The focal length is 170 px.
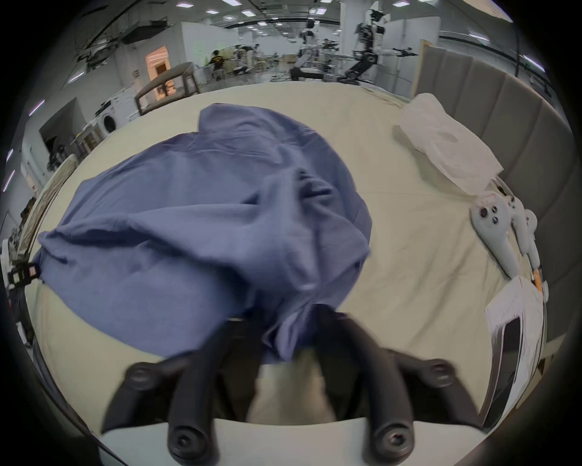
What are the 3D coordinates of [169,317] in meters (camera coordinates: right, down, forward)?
(-0.083, 0.057, 0.089)

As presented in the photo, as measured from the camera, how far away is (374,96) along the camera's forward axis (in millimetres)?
447

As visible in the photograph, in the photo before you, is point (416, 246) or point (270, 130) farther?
point (270, 130)

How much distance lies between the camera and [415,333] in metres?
0.094

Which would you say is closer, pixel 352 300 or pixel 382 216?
pixel 352 300

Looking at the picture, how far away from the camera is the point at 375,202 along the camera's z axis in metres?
0.162

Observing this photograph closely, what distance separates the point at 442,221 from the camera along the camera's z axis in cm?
15.0

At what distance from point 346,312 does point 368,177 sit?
15.0 centimetres

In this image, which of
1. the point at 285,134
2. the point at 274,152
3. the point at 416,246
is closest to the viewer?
the point at 416,246

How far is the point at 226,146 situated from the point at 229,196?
3.25 inches

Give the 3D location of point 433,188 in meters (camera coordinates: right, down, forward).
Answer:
(0.197, -0.062, 0.179)

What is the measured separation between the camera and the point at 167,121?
14.00 inches

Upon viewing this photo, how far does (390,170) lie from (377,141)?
0.079 meters

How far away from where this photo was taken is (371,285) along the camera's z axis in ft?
0.387

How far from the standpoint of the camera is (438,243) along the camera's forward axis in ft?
0.443

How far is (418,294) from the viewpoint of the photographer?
0.364 ft

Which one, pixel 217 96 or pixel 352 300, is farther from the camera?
pixel 217 96

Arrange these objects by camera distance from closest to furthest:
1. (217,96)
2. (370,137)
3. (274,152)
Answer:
(274,152)
(370,137)
(217,96)

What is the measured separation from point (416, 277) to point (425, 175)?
6.66 inches

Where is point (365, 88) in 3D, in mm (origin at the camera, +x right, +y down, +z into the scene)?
(331, -646, 543)

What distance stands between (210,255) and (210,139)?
0.571 feet

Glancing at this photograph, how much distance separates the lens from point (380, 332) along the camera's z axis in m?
0.098

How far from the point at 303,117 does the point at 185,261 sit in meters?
0.313
